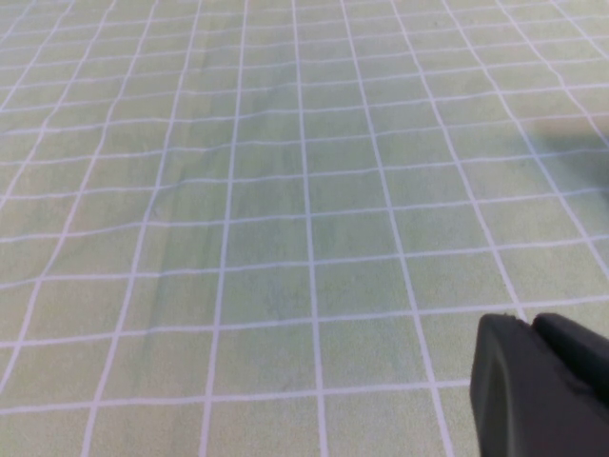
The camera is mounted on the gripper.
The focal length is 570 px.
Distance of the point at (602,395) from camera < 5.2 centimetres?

no

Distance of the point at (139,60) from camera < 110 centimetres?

yes

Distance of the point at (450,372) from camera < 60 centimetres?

yes

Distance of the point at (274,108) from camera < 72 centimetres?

yes

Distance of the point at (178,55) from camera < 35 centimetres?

no

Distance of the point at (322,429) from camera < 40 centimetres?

yes

